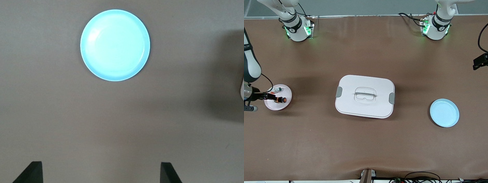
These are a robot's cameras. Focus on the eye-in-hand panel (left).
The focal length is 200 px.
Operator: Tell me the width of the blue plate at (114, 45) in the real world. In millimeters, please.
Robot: My estimate is 188 millimeters.
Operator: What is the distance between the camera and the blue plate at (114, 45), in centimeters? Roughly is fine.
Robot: Roughly 54 centimeters.
